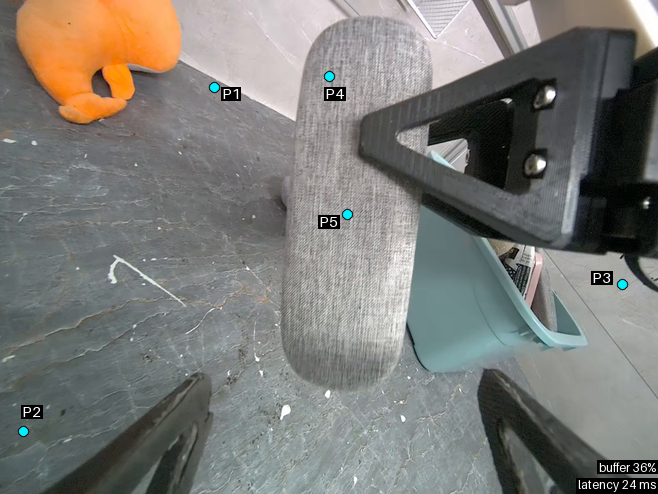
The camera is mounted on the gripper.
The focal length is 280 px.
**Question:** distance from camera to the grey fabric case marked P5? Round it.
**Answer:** ~5 in.

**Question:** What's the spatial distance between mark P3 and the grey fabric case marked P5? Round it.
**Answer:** ~30 in.

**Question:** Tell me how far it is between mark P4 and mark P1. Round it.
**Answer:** ~18 in.

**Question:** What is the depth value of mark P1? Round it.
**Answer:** ~19 in.

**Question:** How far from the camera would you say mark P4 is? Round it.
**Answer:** ~4 in.

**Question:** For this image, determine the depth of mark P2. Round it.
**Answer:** ~7 in.

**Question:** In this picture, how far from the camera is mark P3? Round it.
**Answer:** ~21 in.

